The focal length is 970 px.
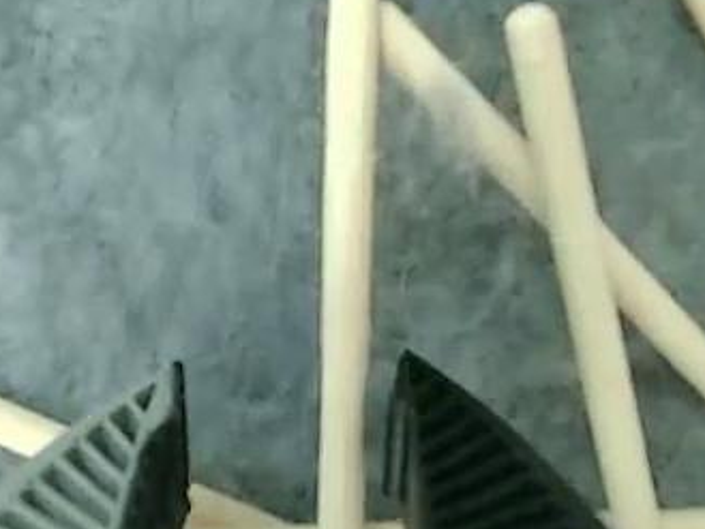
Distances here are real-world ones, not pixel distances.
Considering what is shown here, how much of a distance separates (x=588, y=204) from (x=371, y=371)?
0.04m

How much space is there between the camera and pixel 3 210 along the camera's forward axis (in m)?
0.13

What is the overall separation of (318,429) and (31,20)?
68 millimetres

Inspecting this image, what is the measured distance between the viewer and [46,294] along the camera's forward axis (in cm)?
13.2

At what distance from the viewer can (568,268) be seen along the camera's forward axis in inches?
5.33

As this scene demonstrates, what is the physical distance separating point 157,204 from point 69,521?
48 millimetres

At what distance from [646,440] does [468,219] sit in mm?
41

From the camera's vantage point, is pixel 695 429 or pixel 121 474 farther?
pixel 695 429

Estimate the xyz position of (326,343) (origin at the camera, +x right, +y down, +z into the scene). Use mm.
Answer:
(-4, 11, 133)

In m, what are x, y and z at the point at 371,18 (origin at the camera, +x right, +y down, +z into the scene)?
(0.002, -0.033, 0.129)

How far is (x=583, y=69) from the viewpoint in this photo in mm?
134

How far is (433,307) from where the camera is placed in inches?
5.38

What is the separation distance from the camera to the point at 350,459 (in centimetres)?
13.4

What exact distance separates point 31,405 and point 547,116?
82 millimetres

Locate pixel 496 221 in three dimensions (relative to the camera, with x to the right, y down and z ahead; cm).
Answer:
(2.0, -0.6, 13.6)

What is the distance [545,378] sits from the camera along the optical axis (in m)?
0.14

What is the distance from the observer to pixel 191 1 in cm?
12.8

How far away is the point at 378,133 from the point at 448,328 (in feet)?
0.10

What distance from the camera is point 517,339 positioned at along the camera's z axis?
0.14 m
